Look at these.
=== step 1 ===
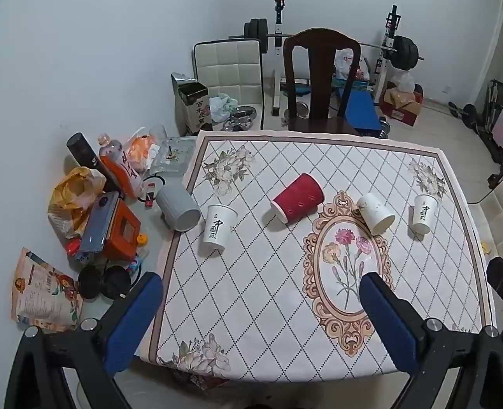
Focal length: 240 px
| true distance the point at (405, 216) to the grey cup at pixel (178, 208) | 23.1 inches |
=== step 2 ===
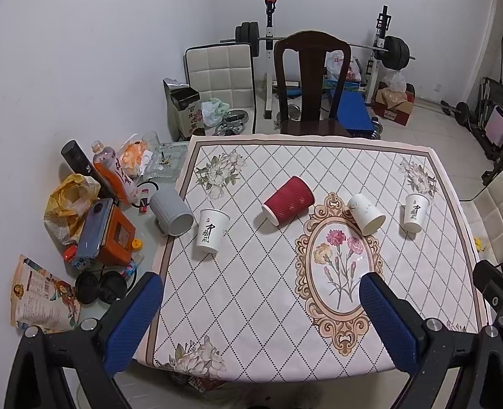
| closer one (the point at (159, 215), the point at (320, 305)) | The point at (320, 305) |
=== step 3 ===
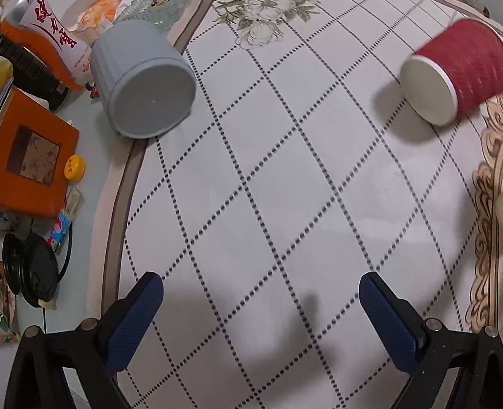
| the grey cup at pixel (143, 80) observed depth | 5.5 inches |
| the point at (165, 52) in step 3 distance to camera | 5.7 inches |
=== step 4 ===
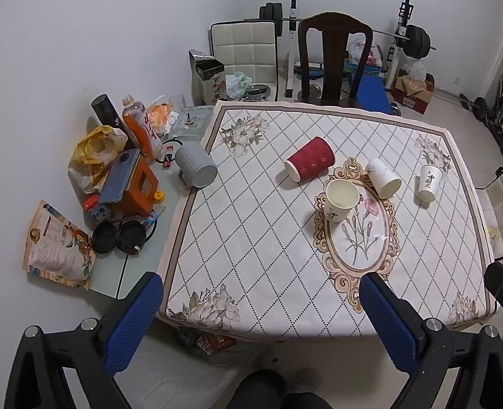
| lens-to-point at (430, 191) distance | 19.4 inches |
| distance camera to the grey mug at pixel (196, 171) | 22.0 inches |
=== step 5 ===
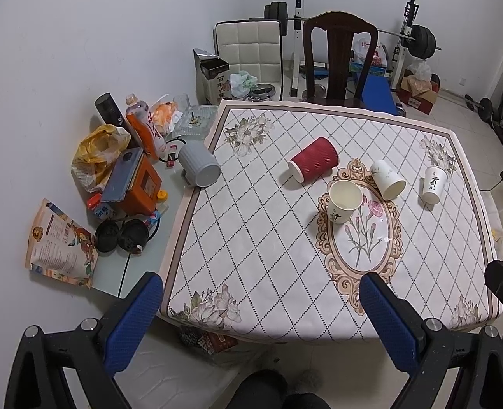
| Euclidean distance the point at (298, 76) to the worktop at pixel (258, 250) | 84.5 inches |
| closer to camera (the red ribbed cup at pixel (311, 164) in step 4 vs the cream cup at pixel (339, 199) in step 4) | The cream cup |
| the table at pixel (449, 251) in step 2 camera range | 19.2 inches |
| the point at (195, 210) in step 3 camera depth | 7.1 inches |
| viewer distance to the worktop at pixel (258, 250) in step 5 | 20.4 inches |
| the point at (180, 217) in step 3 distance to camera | 7.1 inches |
